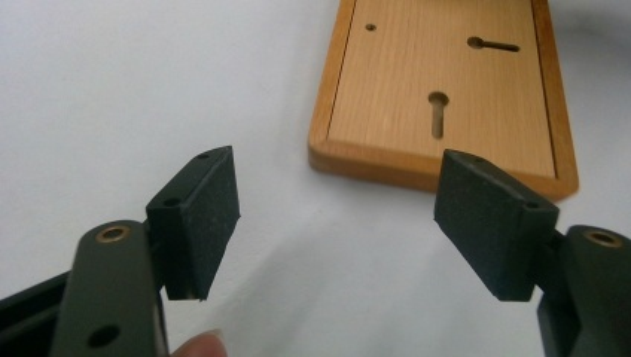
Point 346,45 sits 18.2 cm from the camera.
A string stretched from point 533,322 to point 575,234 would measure 7.7 cm.
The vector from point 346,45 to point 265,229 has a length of 11.3 cm.
